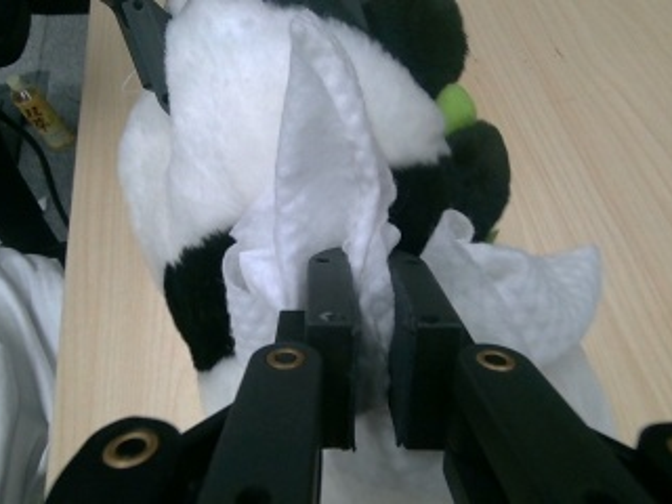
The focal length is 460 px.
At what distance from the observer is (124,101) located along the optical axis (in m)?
0.32

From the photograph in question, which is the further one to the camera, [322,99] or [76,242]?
[76,242]

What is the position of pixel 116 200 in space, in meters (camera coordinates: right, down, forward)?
(-0.138, -0.032, 0.281)

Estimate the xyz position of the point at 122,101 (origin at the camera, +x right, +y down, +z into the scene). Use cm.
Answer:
(-15.3, -10.8, 32.1)

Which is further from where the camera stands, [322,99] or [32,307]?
[32,307]

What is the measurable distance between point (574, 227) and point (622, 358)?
2.95 inches

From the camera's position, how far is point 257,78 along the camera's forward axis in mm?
123

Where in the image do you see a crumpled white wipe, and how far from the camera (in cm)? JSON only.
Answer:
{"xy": [334, 135], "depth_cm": 9.3}

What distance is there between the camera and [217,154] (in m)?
0.13

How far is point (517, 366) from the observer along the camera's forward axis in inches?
2.68

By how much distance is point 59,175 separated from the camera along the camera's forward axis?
3.683 ft

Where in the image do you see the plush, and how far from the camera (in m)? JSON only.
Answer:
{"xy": [196, 135], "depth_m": 0.128}

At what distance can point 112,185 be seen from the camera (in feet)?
0.94

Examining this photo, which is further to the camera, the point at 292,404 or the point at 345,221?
the point at 345,221

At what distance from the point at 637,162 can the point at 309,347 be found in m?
0.29

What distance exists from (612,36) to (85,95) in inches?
15.18

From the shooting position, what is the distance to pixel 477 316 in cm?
9.7

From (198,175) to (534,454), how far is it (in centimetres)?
11.0

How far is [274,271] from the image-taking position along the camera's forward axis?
0.330ft
